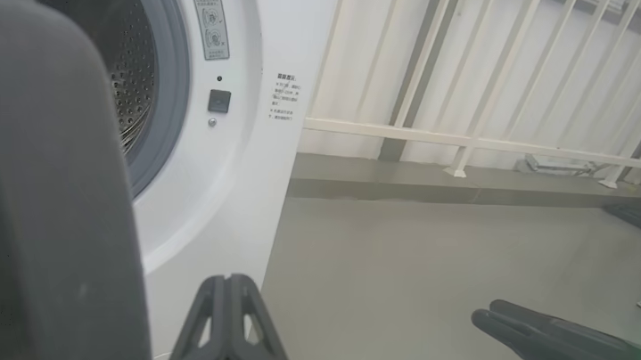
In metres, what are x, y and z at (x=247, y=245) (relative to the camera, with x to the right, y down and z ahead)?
(-0.085, 0.077, 0.508)

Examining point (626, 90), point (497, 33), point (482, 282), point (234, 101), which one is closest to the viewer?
point (234, 101)

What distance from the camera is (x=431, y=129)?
164.3 centimetres

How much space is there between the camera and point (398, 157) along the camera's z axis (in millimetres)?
1726

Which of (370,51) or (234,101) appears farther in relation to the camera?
(370,51)

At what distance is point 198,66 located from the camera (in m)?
0.405

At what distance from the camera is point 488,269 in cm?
130.1

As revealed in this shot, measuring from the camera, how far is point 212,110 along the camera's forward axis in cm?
43.0

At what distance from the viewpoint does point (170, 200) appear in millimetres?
452

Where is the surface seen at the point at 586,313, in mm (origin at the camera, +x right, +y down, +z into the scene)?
(656, 337, 1212)

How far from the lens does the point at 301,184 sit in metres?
1.424

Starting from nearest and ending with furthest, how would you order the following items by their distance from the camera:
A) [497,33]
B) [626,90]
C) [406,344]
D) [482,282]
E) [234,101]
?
[234,101]
[406,344]
[482,282]
[497,33]
[626,90]

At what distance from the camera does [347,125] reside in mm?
1494

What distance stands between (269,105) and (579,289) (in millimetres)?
1226

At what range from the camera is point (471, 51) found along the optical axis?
1.535 m

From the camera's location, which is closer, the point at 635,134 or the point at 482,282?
the point at 482,282

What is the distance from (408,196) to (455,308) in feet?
1.902

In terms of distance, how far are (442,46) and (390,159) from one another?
1.425 feet

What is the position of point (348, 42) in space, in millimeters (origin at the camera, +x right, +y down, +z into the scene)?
(77, -414, 1408)

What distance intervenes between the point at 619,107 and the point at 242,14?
1947 millimetres

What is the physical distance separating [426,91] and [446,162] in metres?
0.339

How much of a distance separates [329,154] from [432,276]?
62.9 centimetres

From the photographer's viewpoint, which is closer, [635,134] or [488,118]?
[488,118]
